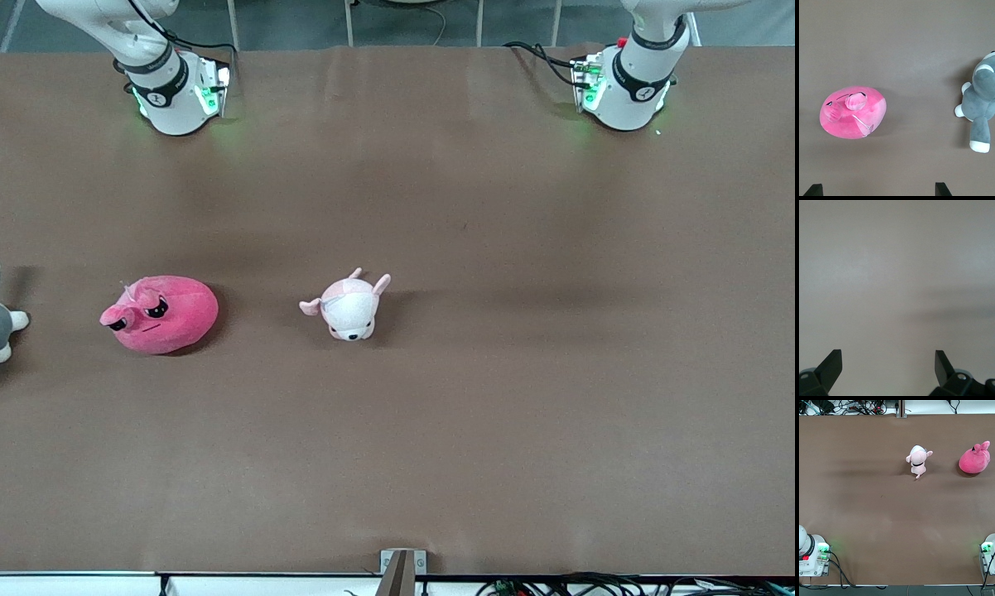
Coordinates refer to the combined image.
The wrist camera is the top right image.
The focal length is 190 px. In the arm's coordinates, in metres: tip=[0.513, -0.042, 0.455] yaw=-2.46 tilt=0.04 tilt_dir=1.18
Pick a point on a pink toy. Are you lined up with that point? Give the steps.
Pink toy: pixel (853, 112)
Going straight down, the gripper lands at: (892, 116)
Gap right in the image ~ -0.093 m
Gap up in the image ~ 0.032 m
Image right, in the arm's axes = (cos(yaw), sin(yaw)) = (cos(-2.46), sin(-2.46)) = (-0.777, -0.630)
Image up, in the arm's axes = (-sin(yaw), cos(yaw)) = (0.630, -0.777)
Move = gap right * image right + gap up * image up = -0.093 * (-0.777, -0.630) + 0.032 * (0.630, -0.777) = (0.092, 0.034) m
Goal = tip + move = (0.513, -0.042) + (0.092, 0.034) = (0.605, -0.008) m
Length of the move = sqrt(0.092**2 + 0.034**2) = 0.098 m
Lined up (within 0.02 m)? 0.098 >= 0.02, so no
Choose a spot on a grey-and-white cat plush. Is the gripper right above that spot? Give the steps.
Grey-and-white cat plush: pixel (987, 94)
Going straight down, the gripper lands at: (892, 116)
Gap right in the image ~ 0.246 m
Gap up in the image ~ 0.070 m
Image right, in the arm's axes = (cos(yaw), sin(yaw)) = (cos(-2.46), sin(-2.46)) = (-0.777, -0.630)
Image up, in the arm's axes = (-sin(yaw), cos(yaw)) = (0.630, -0.777)
Move = gap right * image right + gap up * image up = 0.246 * (-0.777, -0.630) + 0.070 * (0.630, -0.777) = (-0.147, -0.209) m
Goal = tip + move = (0.513, -0.042) + (-0.147, -0.209) = (0.366, -0.251) m
Length of the move = sqrt((-0.147)**2 + (-0.209)**2) = 0.256 m
Lined up (within 0.02 m)? 0.256 >= 0.02, so no
